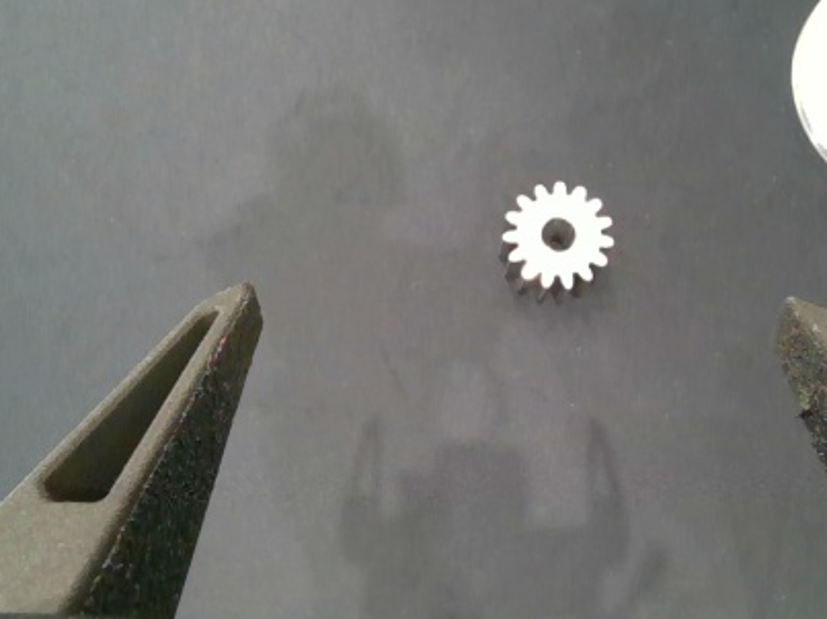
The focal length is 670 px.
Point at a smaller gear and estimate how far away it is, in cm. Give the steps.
Location: (555, 240)
Endpoints: (506, 247), (606, 234)
Size in the image = √((606 - 506)² + (247 - 234)²) = 101 px
Physical size ≈ 4.6 cm
Distance = focal length × physical size / size in the image = 670 × 4.6 / 101 = 30.5 cm
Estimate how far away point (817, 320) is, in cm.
11.5
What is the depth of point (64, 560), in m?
0.07
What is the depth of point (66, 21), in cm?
34.8
